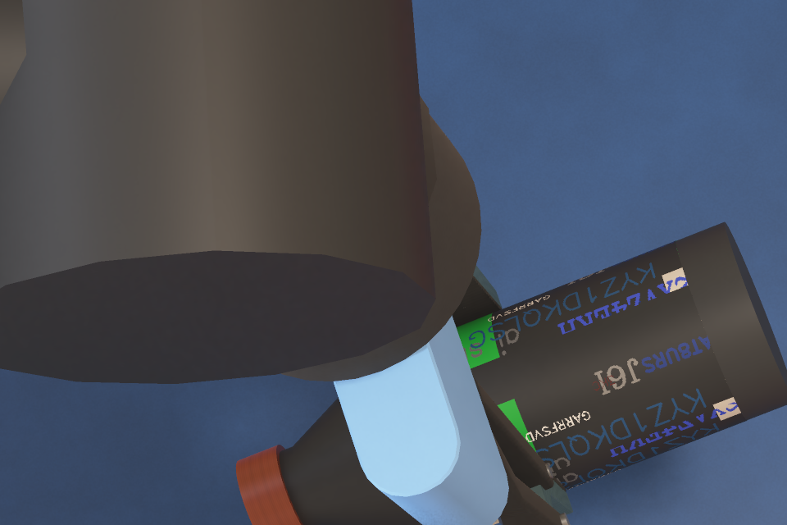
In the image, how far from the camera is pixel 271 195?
64.1cm

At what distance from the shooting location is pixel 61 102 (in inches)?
25.48

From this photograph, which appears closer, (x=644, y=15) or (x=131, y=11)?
(x=131, y=11)

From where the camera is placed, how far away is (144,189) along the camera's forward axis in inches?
25.10

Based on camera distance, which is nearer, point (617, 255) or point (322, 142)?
point (322, 142)

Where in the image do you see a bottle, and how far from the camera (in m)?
(573, 381), 0.949 m

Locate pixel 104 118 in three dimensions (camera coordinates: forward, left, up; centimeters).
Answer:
(64.2, 5.5, 2.8)

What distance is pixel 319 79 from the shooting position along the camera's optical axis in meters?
0.653

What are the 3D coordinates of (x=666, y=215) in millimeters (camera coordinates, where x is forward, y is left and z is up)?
(1195, -97, 17)

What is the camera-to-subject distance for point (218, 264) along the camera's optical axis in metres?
0.642

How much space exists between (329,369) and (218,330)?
103 mm

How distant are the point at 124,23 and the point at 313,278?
2.44 inches

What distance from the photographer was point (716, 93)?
1206 millimetres

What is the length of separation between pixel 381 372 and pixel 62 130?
17.4 cm

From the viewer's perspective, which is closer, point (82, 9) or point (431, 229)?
point (82, 9)

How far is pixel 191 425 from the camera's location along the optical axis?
1187 mm

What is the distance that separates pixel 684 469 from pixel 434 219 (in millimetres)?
427

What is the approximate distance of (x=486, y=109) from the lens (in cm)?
121.1
